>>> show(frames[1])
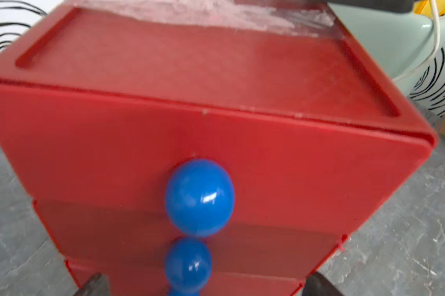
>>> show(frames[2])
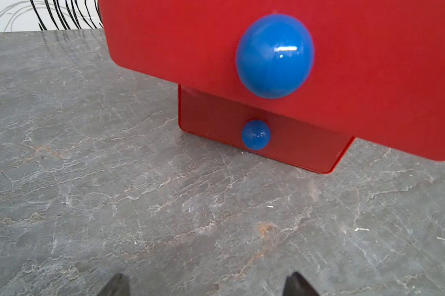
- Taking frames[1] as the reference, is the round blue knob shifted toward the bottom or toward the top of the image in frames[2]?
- Toward the top
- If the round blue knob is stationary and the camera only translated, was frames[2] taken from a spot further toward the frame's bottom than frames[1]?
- Yes
